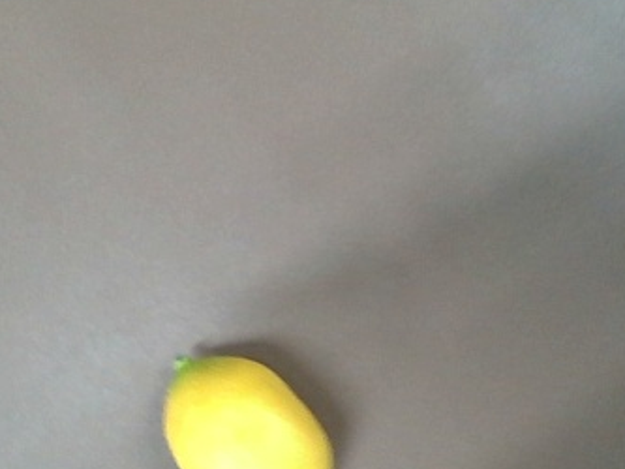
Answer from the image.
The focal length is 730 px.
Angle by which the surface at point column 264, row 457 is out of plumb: 81 deg
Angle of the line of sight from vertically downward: 1 deg
